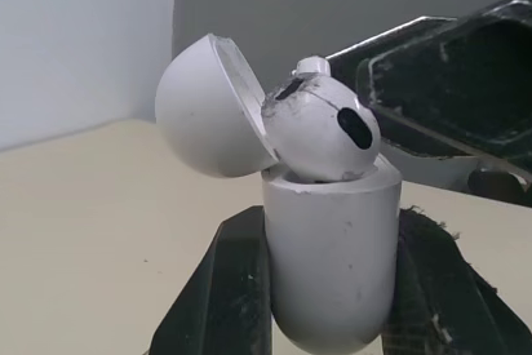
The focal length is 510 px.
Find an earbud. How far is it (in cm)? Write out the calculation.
Location: (319, 128)
Opposite edges: (281, 85), (359, 176)
Size in the image = √((359 − 281)² + (176 − 85)²) = 120 px
True size ≈ 1.7 cm
Distance = focal length × true size / size in the image = 510 × 1.7 / 120 = 7.2 cm
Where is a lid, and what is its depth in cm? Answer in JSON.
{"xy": [200, 107], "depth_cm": 6.8}
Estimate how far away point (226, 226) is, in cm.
8.0
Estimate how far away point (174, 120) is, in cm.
7.0
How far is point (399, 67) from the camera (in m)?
0.061
